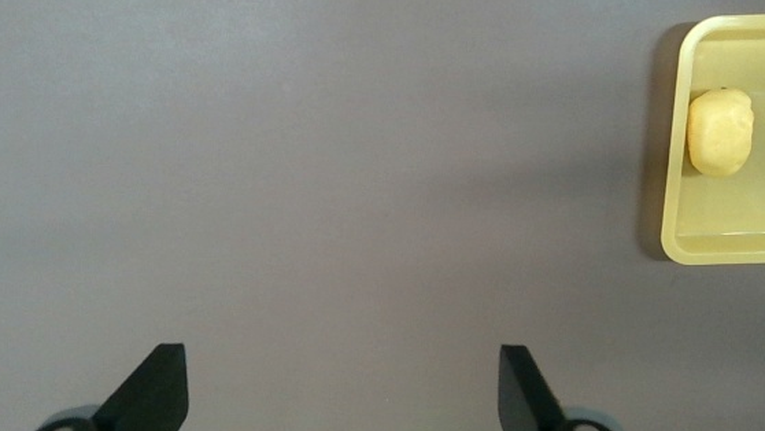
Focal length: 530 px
Question: Camera-to-potato at (719, 131) range? Answer in centimeters. Use a full sentence.
Answer: Judging by eye, the potato at (719, 131) is 52.3cm from the camera.

Question: How long does the potato at (719, 131) measure from end to end? Answer in centimeters. Use a full sentence.
Answer: Judging from the image, the potato at (719, 131) is about 8.7cm long.

Question: Quick check: how far is the tray at (743, 247) from the potato at (719, 131)? Answer in centimeters. Use a full sentence.
Answer: A string stretched from the tray at (743, 247) to the potato at (719, 131) would measure 15.3cm.

